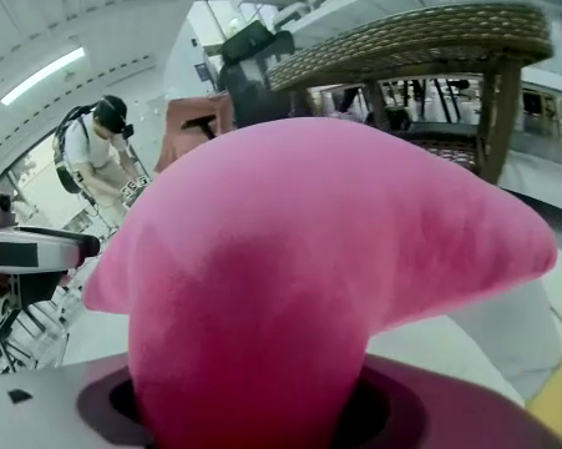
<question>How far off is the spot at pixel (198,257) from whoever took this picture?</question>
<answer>5.7 centimeters</answer>
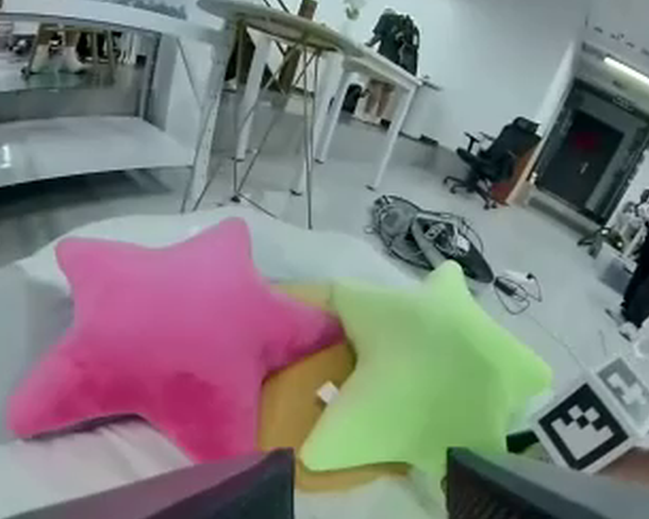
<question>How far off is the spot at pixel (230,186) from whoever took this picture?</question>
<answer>150.6 centimeters</answer>
